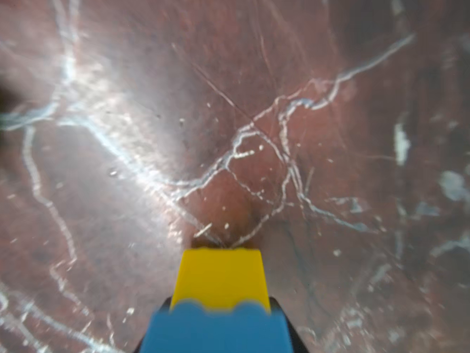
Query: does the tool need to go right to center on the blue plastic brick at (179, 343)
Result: No
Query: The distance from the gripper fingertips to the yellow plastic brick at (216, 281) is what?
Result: 1.8 centimeters
